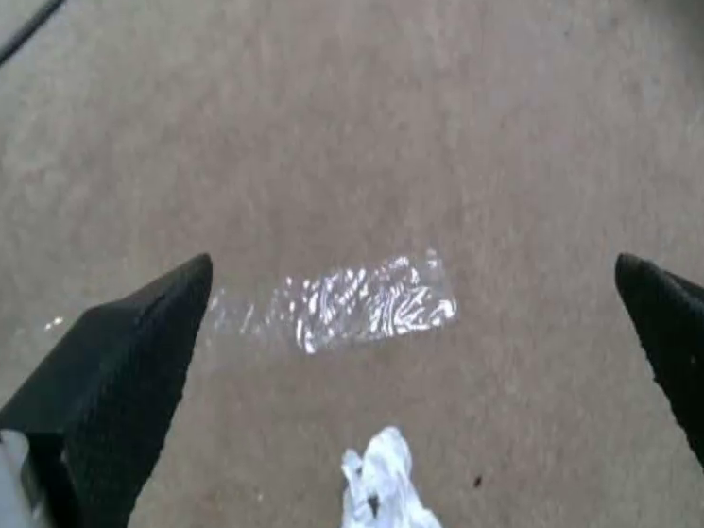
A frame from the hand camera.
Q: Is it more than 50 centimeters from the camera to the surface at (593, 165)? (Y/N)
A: N
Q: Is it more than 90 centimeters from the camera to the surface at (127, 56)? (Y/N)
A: N
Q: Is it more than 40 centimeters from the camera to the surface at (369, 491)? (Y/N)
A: N
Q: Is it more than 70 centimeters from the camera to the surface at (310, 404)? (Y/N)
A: N
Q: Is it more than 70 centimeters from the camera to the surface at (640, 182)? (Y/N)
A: N
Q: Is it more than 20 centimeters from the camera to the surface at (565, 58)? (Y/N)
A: Y
